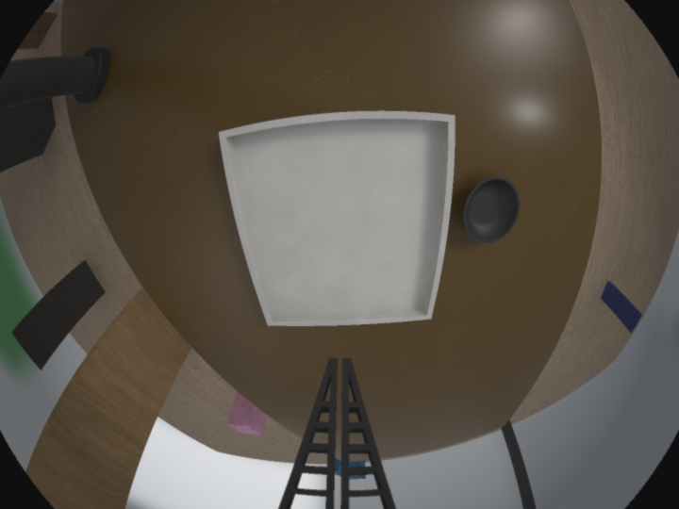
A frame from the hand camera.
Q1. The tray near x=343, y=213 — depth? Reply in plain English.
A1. Measured from the camera, the tray near x=343, y=213 is 25.1 cm away.

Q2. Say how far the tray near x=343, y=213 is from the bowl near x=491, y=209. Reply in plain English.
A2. Going straight from the tray near x=343, y=213 to the bowl near x=491, y=209 covers 17.7 cm.

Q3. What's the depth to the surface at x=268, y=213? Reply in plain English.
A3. The picture puts the surface at x=268, y=213 at a depth of 25.2 cm.

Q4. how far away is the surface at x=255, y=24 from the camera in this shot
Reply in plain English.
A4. In camera coordinates, the surface at x=255, y=24 has a depth of 14.9 cm.

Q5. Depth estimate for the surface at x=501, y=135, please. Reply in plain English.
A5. The camera sees the surface at x=501, y=135 at a depth of 19.9 cm.

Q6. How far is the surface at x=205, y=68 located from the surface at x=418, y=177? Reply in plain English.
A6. Between the surface at x=205, y=68 and the surface at x=418, y=177, the distance is 26.1 cm.

